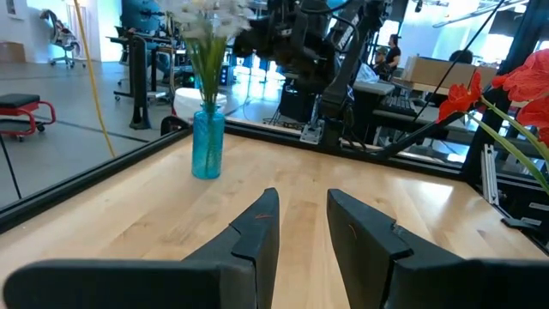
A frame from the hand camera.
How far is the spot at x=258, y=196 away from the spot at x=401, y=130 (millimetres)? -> 916
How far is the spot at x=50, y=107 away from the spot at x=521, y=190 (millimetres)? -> 4003
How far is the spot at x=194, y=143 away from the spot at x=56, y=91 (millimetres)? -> 4967
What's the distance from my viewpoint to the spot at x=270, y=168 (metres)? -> 0.611
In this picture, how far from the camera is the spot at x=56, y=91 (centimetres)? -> 418.5
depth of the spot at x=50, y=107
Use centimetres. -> 307.5
